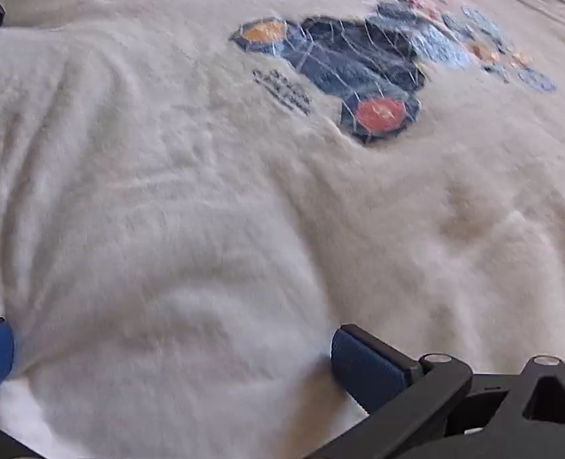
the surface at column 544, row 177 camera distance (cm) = 21
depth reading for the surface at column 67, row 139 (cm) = 18
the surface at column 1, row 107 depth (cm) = 19
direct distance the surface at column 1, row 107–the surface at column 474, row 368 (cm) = 22
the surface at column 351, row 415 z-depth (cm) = 15
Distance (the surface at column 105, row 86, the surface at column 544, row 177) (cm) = 21
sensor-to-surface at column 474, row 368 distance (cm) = 16
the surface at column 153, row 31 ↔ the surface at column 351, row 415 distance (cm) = 20
